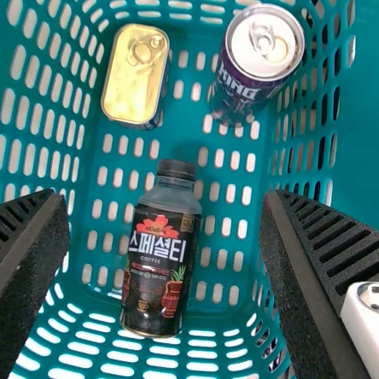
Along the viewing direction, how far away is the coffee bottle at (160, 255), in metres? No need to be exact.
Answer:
0.30 m
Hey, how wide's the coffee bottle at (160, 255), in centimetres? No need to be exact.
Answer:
6 cm
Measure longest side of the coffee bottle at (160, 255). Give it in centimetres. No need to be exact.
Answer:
16 cm
